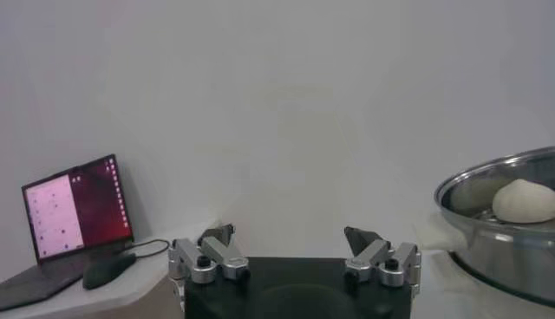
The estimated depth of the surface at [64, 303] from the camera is 50.0 centimeters.
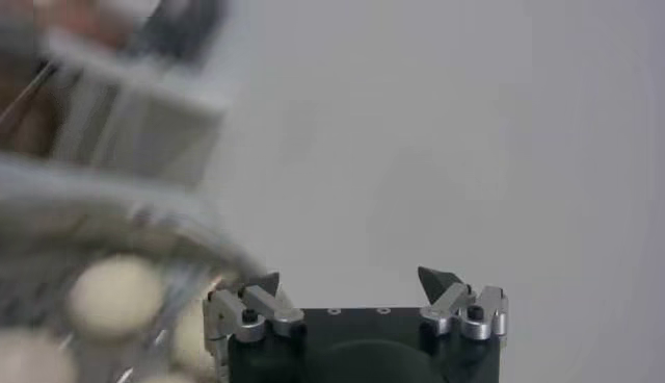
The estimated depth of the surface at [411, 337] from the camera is 14.7 centimeters.
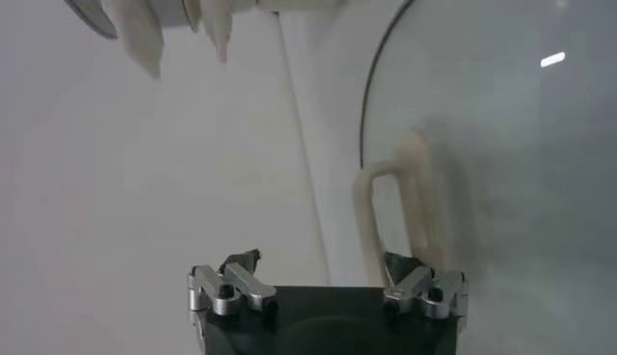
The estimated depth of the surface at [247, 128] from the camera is 57.0 centimeters.
